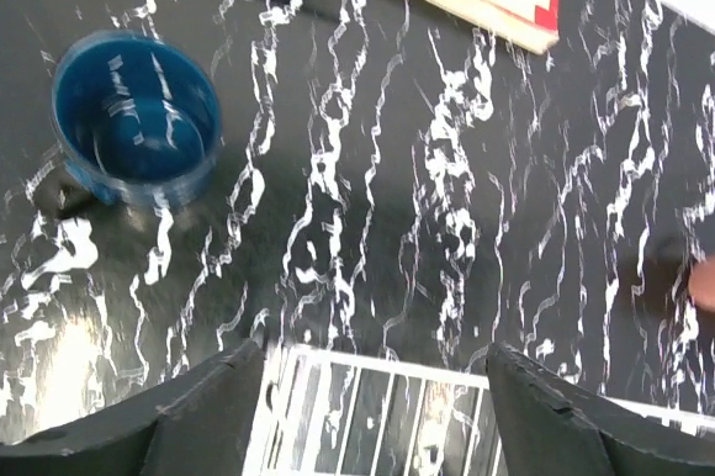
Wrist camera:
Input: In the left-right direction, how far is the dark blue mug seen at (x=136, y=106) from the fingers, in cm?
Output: 16.9 centimeters to the left, more or less.
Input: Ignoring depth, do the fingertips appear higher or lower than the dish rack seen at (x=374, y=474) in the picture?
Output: The fingertips are higher in the picture.
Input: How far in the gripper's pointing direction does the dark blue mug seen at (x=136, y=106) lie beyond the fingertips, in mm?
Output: About 224 millimeters along the axis.
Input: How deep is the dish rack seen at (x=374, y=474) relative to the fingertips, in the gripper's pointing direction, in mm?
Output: It's 60 millimeters.
